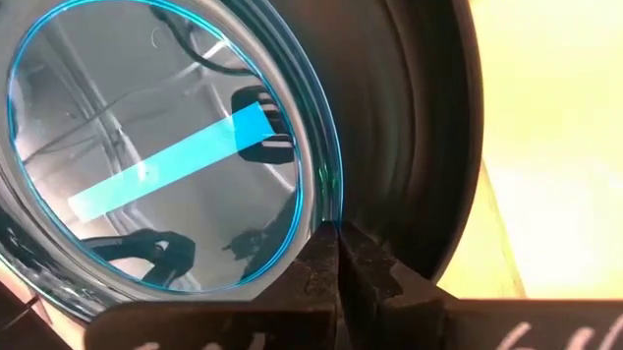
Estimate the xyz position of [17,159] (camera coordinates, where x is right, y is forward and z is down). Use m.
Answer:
(-0.133, 0.141, -0.007)

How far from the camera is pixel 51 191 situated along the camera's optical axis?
14.4cm

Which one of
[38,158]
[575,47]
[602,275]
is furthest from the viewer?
[38,158]

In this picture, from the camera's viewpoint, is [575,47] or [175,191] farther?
[175,191]

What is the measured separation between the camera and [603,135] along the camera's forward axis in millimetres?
98

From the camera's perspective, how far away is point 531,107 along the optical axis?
99 mm

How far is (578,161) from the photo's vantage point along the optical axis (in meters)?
0.103

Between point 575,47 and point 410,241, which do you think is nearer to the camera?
point 575,47

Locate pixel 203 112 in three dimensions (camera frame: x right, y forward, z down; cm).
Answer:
(-4.2, 12.3, -2.4)

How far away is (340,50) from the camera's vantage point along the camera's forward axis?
0.108 meters

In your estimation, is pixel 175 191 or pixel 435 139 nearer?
pixel 435 139

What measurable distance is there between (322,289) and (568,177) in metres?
0.097

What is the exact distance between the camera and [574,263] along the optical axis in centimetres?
12.0

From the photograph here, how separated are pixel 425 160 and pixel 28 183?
0.174m

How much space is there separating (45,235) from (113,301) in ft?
0.150

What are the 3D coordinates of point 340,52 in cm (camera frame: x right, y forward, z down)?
(1.0, 10.8, -4.1)

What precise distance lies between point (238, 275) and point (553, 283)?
13.0cm

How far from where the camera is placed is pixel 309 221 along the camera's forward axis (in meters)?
0.132

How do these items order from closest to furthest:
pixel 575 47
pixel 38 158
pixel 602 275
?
pixel 575 47
pixel 602 275
pixel 38 158

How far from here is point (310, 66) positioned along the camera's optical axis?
11.2 centimetres

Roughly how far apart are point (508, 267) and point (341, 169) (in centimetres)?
7.7

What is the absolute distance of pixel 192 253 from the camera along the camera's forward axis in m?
0.143

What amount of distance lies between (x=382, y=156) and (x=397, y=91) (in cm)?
2.4
